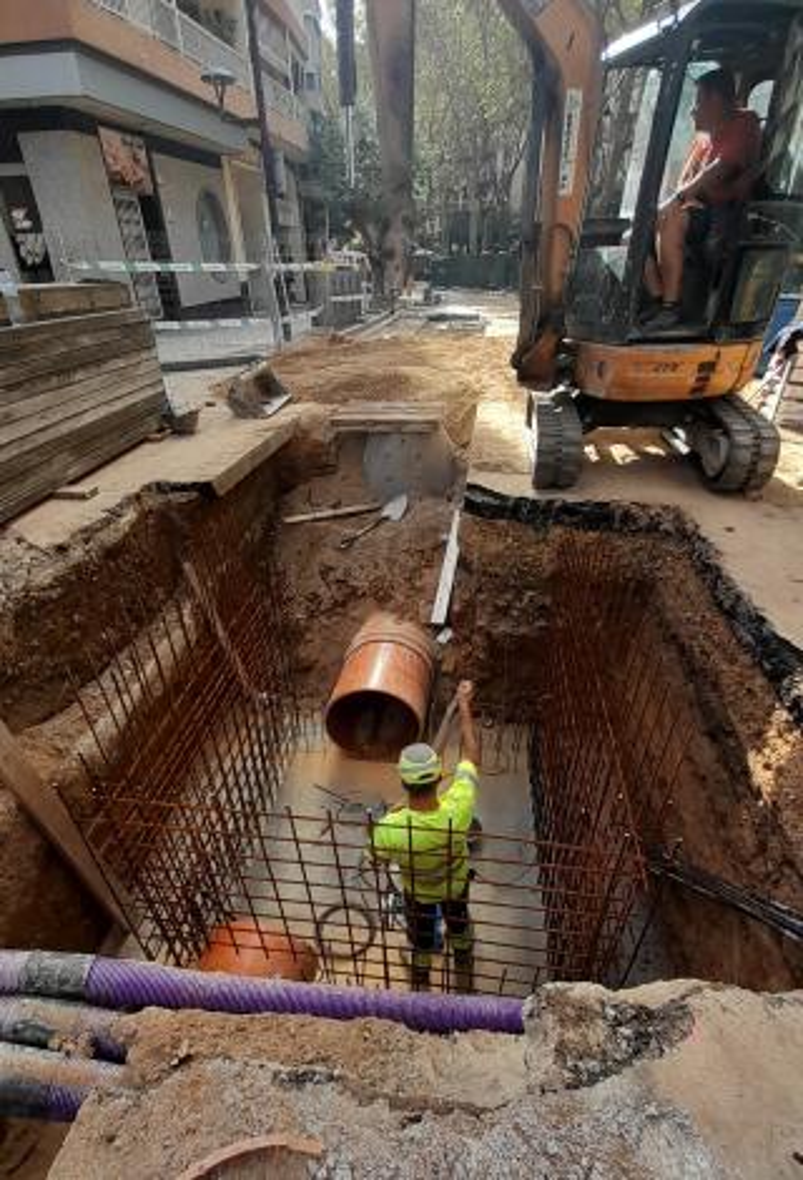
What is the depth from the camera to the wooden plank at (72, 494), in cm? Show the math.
Edge pixels: (51, 494), (98, 494)
True size parallel to the image plane ≈ 36.7 cm
Apparent size = 98 − 51 = 47 px
Focal length ≈ 640 px
Depth = focal length × true size / apparent size = 640 × 36.7 / 47 = 499.7 cm
